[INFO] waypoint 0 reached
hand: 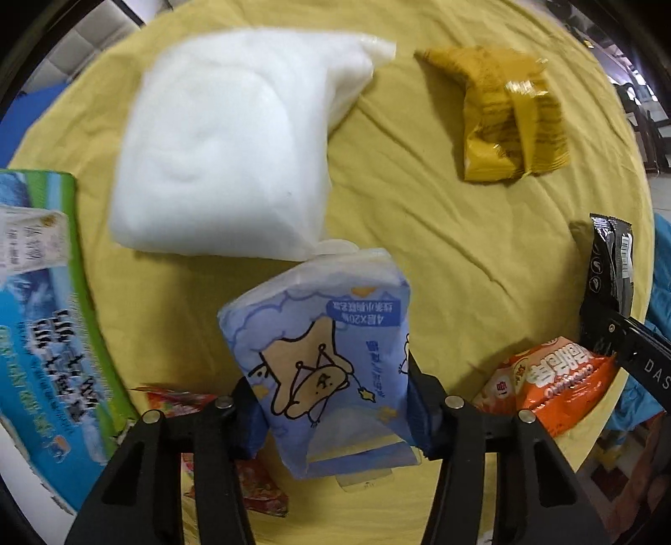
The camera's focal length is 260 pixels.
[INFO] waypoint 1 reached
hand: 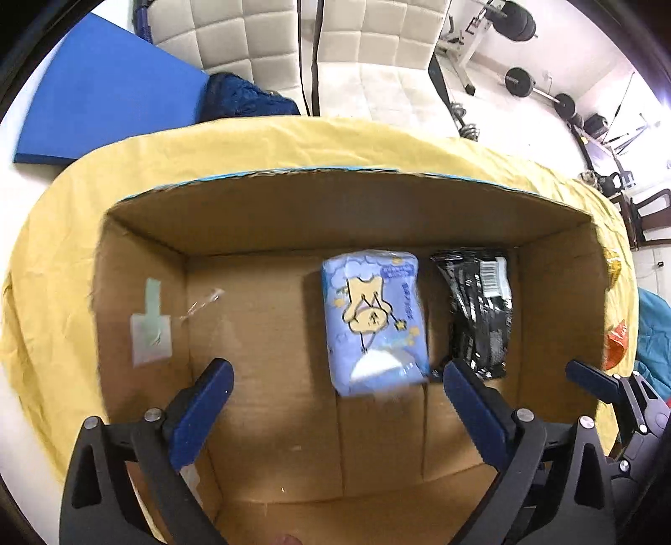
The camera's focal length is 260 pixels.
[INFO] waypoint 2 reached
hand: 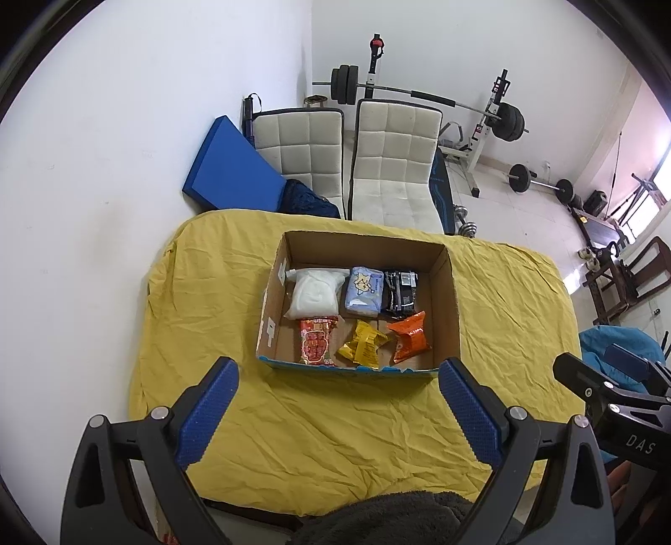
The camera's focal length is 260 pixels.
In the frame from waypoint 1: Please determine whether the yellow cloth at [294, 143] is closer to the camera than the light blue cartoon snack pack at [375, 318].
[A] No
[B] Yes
A
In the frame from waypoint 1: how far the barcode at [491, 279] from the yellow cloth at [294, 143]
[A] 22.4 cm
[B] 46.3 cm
A
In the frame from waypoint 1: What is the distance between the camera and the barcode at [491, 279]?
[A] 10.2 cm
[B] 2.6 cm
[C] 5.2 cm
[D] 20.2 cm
D
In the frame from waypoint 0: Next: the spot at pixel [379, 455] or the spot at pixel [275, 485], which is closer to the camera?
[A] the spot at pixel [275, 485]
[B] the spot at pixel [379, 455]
B
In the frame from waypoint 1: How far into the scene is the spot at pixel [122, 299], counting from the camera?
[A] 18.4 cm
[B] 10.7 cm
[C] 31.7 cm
B
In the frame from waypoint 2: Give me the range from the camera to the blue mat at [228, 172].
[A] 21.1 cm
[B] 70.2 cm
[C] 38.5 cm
B
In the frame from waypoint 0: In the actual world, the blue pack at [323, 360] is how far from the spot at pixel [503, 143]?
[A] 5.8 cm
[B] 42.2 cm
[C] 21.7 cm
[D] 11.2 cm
D
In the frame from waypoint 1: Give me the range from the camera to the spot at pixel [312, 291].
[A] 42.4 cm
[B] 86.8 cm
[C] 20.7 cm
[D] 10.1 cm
C
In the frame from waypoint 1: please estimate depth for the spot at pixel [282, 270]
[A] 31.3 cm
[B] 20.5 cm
B
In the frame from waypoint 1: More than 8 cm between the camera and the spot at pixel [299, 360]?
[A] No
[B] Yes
B
